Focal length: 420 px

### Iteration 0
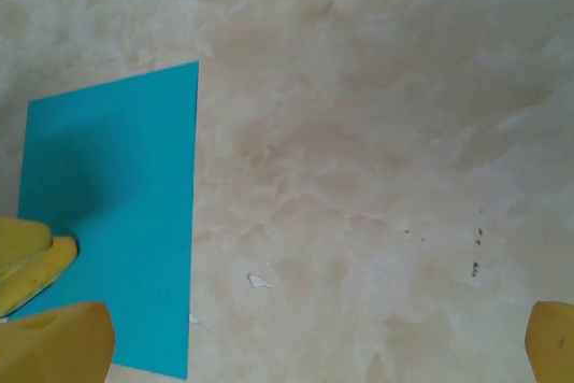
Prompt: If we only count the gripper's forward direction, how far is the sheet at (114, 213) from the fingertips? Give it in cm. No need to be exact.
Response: 18 centimetres


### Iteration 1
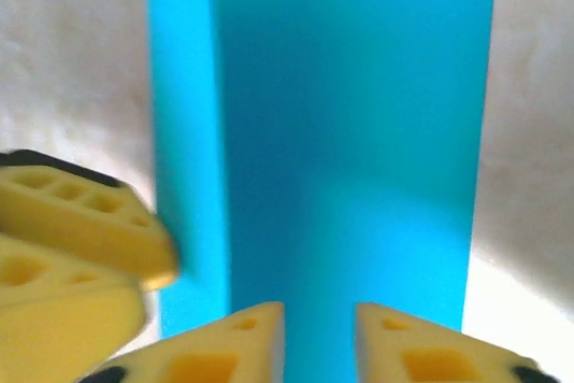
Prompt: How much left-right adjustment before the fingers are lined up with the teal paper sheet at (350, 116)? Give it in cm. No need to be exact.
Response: 1 centimetre to the right

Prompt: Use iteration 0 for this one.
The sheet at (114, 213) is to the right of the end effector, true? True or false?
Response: False


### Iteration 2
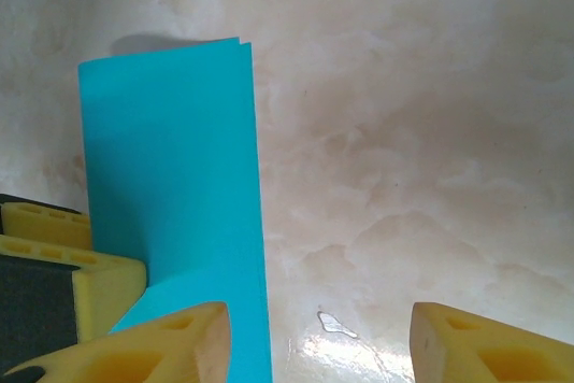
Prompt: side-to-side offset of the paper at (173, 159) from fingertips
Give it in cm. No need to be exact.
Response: 7 centimetres to the left


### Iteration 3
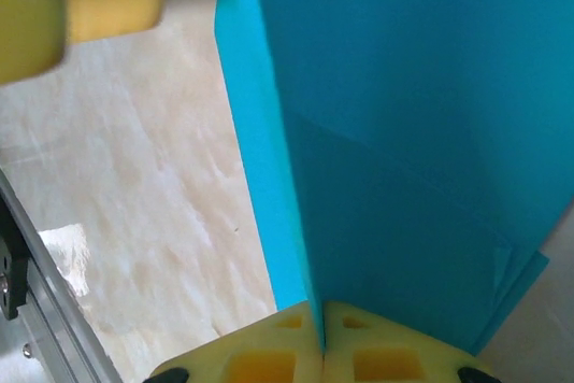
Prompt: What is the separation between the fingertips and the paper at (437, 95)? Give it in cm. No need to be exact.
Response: 5 centimetres

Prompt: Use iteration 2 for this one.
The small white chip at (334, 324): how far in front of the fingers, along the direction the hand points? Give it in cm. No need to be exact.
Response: 5 centimetres


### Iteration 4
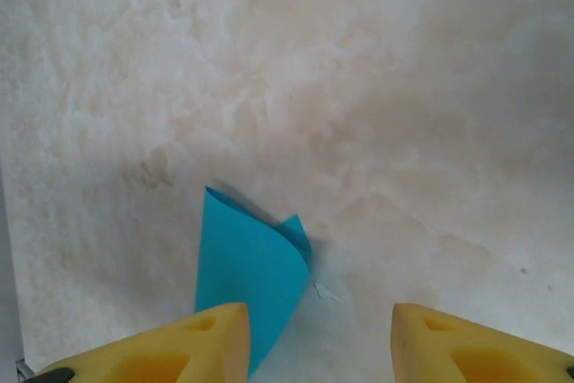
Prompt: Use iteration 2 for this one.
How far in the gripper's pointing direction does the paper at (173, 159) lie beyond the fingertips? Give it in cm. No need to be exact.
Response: 11 centimetres

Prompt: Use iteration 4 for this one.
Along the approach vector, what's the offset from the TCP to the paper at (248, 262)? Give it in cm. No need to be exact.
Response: 11 centimetres

